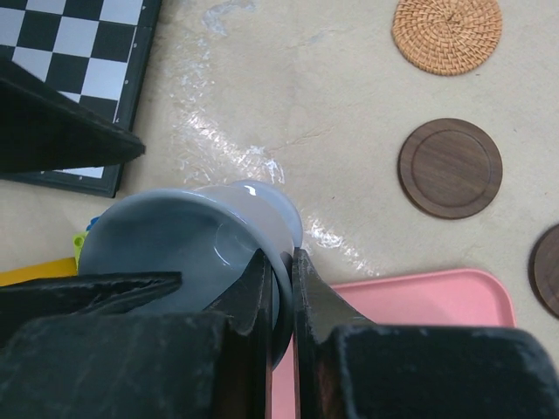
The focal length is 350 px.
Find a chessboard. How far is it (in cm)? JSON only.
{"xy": [86, 47], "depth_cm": 30.8}
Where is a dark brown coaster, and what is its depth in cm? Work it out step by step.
Position in the image: (449, 163)
Endpoints: (399, 168), (501, 168)
Apparent size = 501 - 399 = 102 px
Physical size ~ 8.8 cm
Depth = focal length * physical size / apparent size = 350 * 8.8 / 102 = 30.2 cm
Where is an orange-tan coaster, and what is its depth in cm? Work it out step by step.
Position in the image: (445, 37)
Endpoints: (393, 37), (500, 37)
Apparent size = 500 - 393 = 107 px
Physical size ~ 9.6 cm
Depth = focal length * physical size / apparent size = 350 * 9.6 / 107 = 31.4 cm
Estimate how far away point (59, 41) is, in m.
0.31
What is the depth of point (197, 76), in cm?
32.3
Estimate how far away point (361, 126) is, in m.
0.31
